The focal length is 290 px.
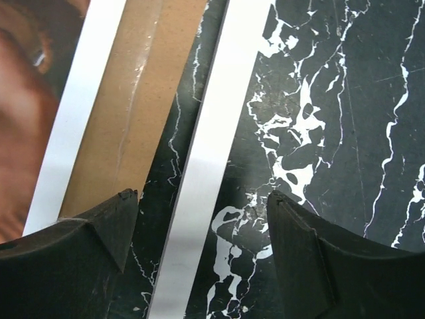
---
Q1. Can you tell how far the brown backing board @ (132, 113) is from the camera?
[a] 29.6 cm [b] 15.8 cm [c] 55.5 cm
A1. b

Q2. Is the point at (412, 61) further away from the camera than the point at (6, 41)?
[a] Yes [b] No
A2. a

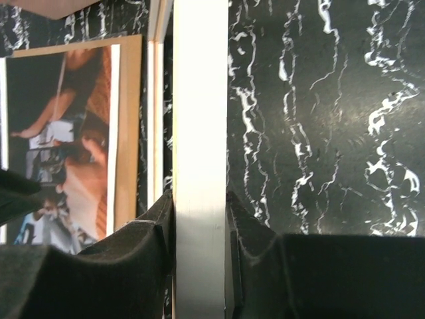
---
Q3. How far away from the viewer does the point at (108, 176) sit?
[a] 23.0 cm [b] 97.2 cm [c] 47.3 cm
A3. c

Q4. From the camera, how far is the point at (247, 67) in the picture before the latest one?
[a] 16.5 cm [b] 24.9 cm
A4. a

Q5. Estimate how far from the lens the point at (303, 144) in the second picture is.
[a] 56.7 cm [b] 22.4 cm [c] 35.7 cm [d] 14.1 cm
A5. c

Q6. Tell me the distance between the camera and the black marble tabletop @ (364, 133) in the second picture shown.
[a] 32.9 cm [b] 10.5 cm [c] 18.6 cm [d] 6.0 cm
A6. a

